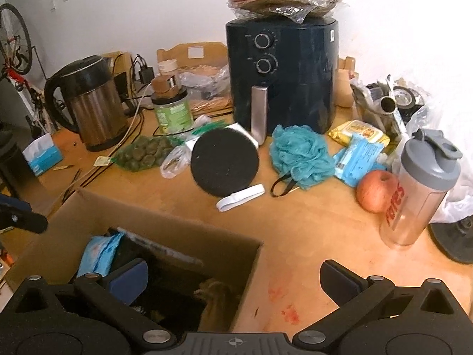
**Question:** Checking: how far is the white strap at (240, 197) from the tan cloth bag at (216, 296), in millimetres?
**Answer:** 255 mm

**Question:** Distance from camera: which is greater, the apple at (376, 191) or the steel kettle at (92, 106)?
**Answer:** the steel kettle

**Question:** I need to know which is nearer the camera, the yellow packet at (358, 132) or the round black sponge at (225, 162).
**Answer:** the round black sponge

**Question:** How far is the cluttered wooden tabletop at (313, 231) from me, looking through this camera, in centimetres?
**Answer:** 43.3 cm

